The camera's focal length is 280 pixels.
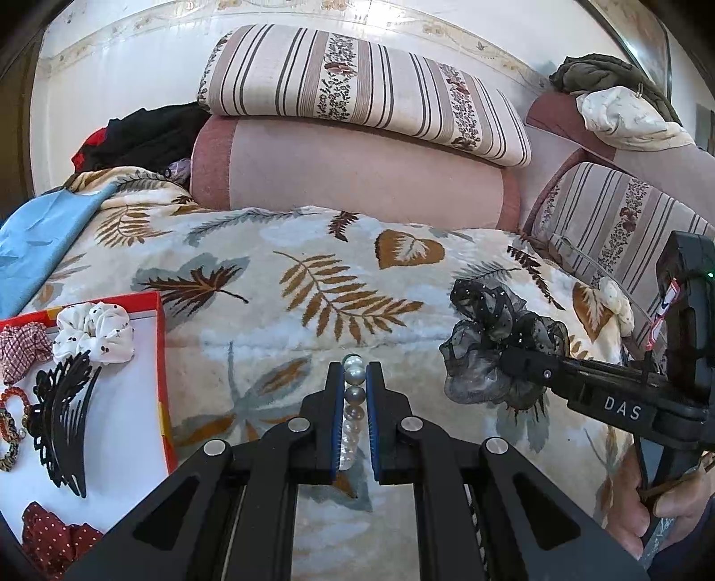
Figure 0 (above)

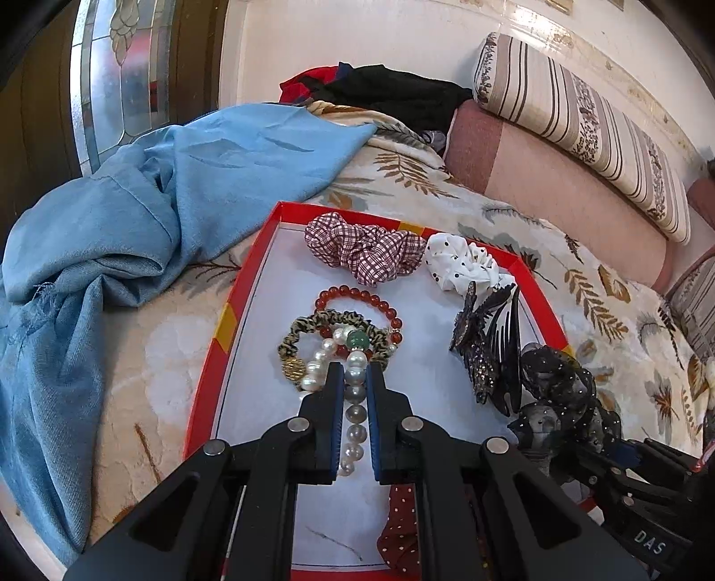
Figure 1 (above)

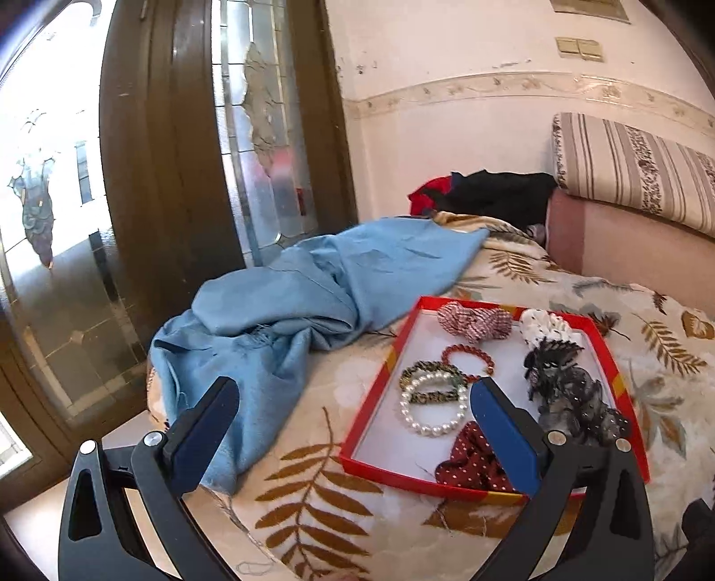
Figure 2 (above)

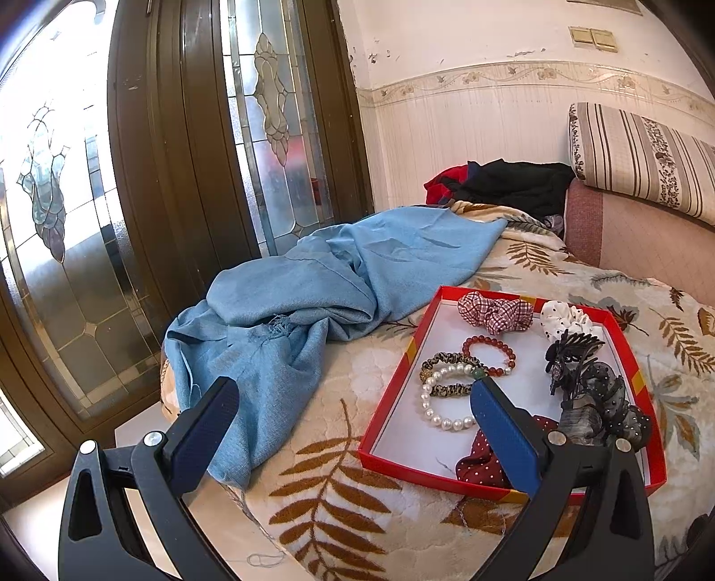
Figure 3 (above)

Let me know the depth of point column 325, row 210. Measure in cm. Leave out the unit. 109.3
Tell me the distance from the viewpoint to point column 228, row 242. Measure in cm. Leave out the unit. 83.8
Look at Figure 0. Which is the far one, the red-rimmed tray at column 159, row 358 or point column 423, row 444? red-rimmed tray at column 159, row 358
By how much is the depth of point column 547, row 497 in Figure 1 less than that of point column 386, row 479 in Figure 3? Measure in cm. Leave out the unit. 13.3
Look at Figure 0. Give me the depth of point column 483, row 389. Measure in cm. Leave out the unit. 15.6
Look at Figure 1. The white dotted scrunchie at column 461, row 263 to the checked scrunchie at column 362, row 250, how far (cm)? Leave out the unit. 8.4
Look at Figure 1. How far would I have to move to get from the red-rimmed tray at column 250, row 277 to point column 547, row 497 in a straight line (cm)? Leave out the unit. 19.6
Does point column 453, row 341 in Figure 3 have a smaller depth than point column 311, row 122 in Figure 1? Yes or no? Yes
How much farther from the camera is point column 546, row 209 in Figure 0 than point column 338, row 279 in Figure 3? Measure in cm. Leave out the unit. 20.5
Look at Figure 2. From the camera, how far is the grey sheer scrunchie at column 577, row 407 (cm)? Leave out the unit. 14.7
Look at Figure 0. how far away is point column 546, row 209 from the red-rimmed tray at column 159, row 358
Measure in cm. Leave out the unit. 83.3
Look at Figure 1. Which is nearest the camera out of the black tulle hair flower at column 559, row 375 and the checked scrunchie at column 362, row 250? black tulle hair flower
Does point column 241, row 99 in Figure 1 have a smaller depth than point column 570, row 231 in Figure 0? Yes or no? No
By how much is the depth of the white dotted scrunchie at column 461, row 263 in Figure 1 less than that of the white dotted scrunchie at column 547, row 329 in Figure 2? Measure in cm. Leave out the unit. 5.4
